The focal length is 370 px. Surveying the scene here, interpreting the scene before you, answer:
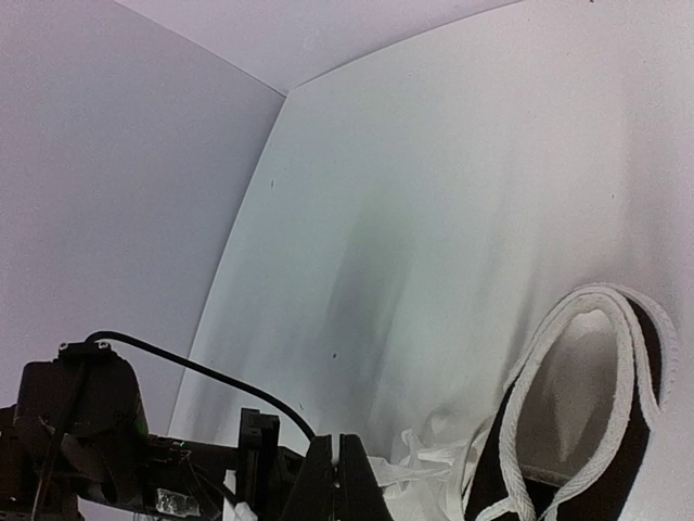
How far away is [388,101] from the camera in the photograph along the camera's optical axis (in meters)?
0.382

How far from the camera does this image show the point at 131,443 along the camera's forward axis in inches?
6.05

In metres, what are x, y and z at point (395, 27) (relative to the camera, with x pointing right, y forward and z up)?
(0.069, 0.399, 0.290)

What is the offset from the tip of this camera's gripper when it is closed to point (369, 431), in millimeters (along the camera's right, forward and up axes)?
(23, 169, -76)

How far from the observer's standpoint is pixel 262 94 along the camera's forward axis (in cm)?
61.8

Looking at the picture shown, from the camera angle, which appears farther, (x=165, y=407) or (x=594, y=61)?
(x=165, y=407)

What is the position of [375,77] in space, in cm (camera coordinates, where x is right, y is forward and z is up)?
(4.5, 42.2, 22.7)

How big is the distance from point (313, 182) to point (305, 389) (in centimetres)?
24.1

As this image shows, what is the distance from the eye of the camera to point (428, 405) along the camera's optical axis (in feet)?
0.767

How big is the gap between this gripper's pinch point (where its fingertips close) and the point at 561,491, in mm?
86

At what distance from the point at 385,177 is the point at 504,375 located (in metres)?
0.214

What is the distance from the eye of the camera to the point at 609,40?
7.72 inches

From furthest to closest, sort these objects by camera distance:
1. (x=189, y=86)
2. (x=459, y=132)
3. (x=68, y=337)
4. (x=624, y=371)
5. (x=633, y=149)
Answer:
(x=189, y=86), (x=68, y=337), (x=459, y=132), (x=633, y=149), (x=624, y=371)

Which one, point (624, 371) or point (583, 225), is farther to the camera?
point (583, 225)

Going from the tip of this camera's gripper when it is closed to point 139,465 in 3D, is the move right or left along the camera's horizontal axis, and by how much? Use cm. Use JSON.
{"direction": "left", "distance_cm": 11.2}

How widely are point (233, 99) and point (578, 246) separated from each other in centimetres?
57.9

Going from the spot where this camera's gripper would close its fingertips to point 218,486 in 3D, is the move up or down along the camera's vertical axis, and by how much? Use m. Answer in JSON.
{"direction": "down", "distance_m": 0.079}

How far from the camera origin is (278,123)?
0.608m

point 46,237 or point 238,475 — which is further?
point 46,237

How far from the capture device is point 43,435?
0.440 ft

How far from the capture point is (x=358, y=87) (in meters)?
0.446

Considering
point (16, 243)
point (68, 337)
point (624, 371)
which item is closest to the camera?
point (624, 371)

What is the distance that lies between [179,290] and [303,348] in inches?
12.03

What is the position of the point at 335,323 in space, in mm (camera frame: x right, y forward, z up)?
(-3, 332, -56)

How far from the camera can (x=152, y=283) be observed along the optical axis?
535mm

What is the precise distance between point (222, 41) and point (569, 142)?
53.6 centimetres

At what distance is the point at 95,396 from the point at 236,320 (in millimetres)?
337
